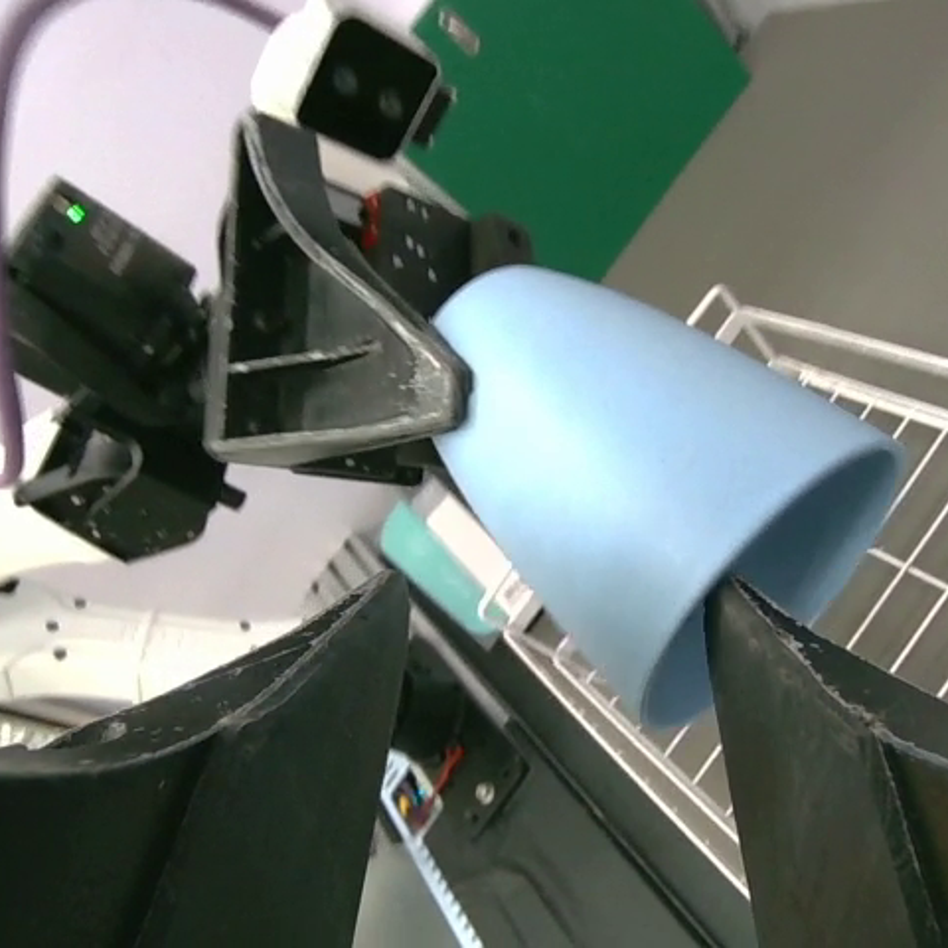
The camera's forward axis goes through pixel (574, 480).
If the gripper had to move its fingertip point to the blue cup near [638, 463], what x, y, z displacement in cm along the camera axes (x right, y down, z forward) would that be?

(1.6, -2.3, -0.3)

